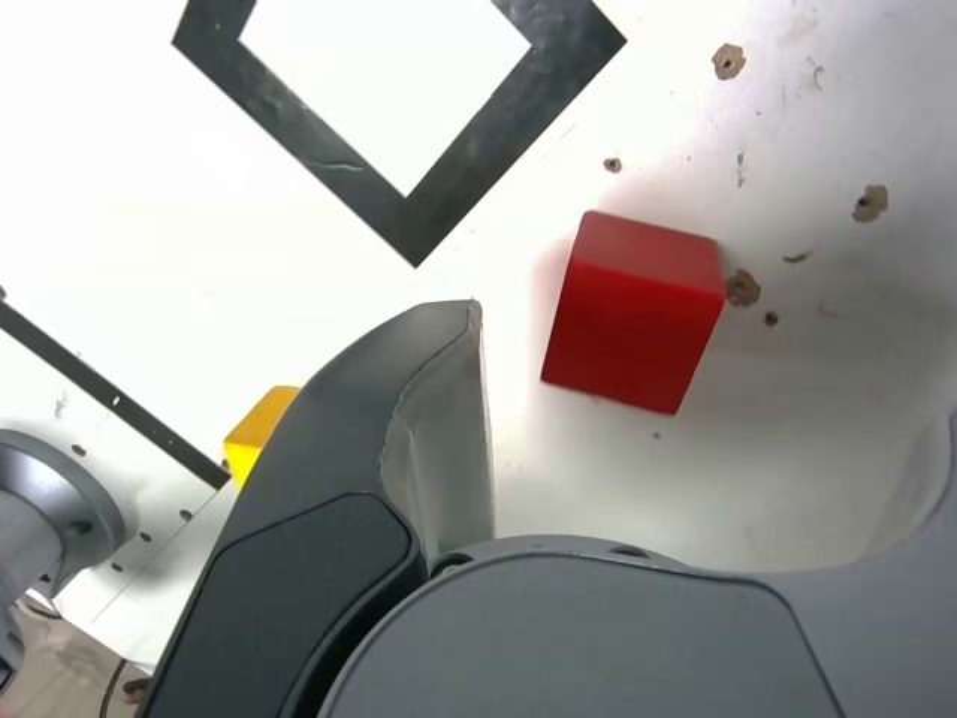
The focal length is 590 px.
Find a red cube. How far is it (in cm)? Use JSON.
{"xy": [631, 310], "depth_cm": 15.1}
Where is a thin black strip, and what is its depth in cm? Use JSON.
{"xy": [105, 392], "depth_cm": 29.4}
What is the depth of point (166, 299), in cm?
24.9
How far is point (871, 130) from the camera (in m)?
0.15
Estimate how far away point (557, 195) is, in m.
0.18
